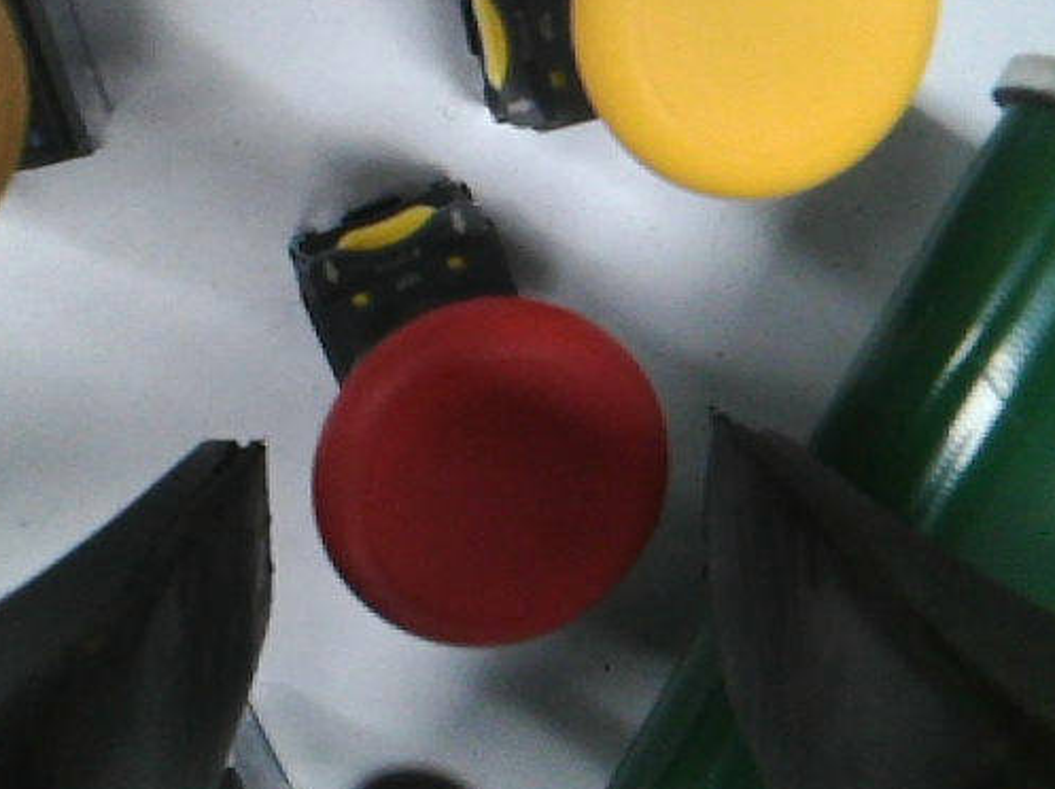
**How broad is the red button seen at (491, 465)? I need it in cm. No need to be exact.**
4 cm.

